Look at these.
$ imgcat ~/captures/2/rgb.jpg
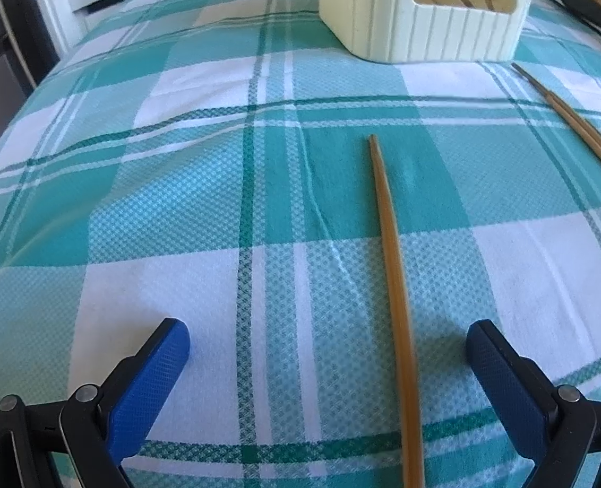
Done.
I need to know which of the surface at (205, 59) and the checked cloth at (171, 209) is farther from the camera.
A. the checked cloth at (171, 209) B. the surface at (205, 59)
B
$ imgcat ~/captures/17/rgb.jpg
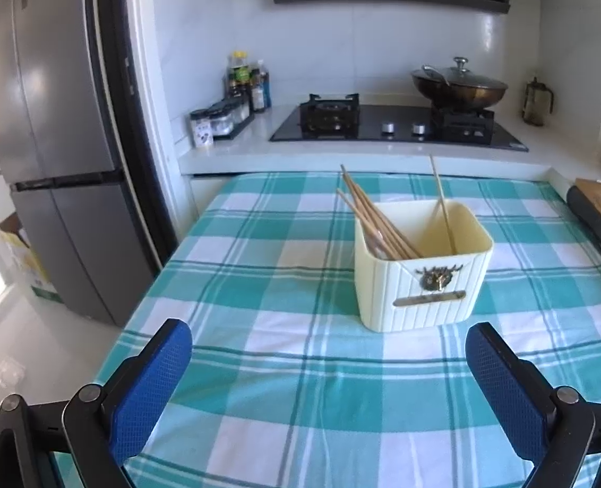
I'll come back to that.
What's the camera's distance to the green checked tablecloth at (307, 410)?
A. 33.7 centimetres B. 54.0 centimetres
A
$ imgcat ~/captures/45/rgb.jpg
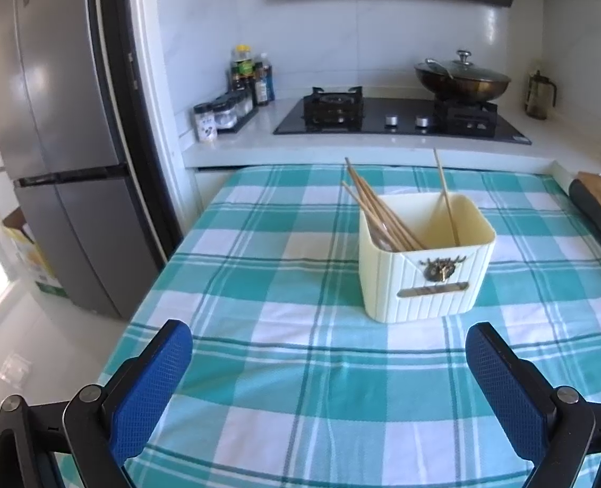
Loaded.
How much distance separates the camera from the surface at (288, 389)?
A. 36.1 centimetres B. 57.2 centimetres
A
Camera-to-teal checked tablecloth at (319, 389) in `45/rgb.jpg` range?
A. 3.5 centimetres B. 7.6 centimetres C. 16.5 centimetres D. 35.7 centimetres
D
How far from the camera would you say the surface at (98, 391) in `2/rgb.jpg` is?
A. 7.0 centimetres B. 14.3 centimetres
A
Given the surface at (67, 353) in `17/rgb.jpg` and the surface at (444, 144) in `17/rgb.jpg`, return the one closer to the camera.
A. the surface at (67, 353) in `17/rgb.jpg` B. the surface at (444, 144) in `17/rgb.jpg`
B
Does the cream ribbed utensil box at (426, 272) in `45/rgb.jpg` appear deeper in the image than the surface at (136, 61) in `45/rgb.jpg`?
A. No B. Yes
A
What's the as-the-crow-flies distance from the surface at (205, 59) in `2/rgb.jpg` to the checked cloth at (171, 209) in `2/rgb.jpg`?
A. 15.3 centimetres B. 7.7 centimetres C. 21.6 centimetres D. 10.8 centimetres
A
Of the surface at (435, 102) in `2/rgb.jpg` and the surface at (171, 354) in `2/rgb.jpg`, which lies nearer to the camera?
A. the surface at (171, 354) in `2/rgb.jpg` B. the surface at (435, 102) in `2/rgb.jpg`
A
